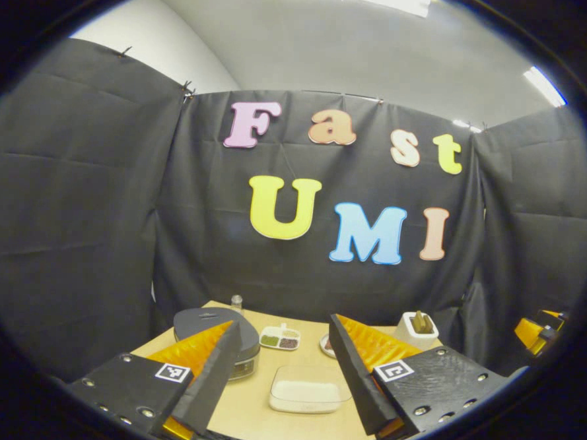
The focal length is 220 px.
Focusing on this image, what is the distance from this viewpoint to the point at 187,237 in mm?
1066

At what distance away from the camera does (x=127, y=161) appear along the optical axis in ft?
2.616

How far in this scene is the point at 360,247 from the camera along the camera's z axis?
1004mm

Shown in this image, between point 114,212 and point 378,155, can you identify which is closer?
point 114,212

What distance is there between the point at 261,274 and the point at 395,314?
787 millimetres

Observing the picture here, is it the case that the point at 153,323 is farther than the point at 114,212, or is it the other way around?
the point at 153,323

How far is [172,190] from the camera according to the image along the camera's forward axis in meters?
1.059

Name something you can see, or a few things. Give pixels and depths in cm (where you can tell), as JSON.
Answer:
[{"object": "bench", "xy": [250, 406]}, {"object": "white chopstick holder", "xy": [415, 330], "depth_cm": 60.9}, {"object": "small bottle", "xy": [237, 302], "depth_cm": 86.9}, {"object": "rice cooker", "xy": [246, 340], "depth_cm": 51.8}, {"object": "divided dish", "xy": [279, 338], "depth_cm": 77.4}]

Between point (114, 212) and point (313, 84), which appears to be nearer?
point (114, 212)

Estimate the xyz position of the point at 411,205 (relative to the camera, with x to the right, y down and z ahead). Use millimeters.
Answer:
(621, -87, 981)

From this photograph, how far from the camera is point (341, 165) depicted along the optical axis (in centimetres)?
102.4

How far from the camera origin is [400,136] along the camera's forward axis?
98.1 cm

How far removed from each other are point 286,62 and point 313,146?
230.3 cm

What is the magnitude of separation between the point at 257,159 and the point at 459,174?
1.185 metres

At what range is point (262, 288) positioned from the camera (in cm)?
104.5

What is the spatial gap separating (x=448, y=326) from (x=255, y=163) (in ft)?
4.947

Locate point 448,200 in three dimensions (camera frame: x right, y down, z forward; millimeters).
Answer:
(875, -128, 949)

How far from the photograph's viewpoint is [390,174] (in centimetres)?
99.6
